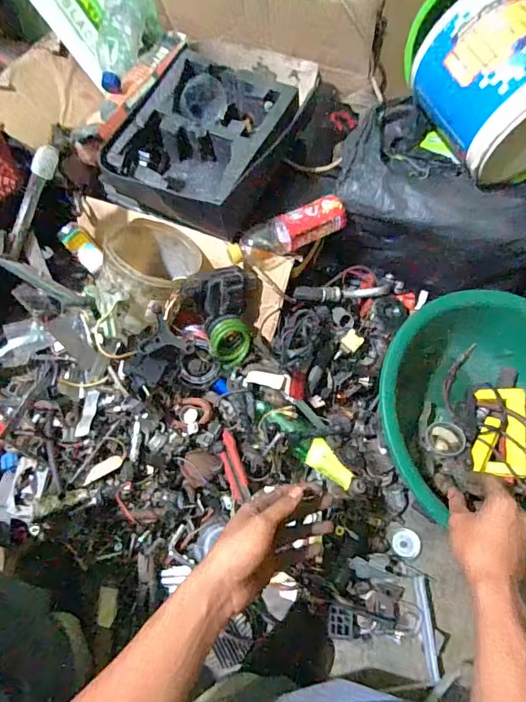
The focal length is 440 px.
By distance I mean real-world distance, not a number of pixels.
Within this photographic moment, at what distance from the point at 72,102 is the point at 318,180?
0.462 metres

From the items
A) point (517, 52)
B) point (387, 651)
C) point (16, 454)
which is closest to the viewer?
point (517, 52)

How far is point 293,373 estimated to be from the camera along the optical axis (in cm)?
68.0

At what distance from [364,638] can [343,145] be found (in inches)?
29.06

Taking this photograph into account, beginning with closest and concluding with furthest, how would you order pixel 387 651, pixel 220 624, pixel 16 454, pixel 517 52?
1. pixel 220 624
2. pixel 517 52
3. pixel 387 651
4. pixel 16 454

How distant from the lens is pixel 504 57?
549 millimetres

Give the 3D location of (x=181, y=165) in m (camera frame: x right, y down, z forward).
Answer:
(-0.138, -0.313, 0.749)

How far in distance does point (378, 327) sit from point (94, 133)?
580mm

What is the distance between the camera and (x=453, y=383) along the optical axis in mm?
726

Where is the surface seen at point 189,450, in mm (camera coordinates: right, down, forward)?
(-114, 155, 692)

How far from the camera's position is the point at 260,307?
0.744 meters

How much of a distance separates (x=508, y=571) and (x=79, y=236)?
793mm

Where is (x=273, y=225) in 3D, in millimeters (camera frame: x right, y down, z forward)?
(16, -197, 698)

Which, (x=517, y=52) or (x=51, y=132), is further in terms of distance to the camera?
(x=51, y=132)

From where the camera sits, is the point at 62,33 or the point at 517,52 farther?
the point at 62,33

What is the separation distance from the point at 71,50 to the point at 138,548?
824 millimetres

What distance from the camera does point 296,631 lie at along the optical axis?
613mm

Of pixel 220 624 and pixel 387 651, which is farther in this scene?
pixel 387 651

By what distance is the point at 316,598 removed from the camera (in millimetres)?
623

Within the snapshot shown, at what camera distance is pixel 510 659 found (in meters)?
0.374

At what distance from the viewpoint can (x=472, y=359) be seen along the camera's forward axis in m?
0.742

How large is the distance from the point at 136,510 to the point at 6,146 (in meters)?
0.580

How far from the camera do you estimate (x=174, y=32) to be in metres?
0.817
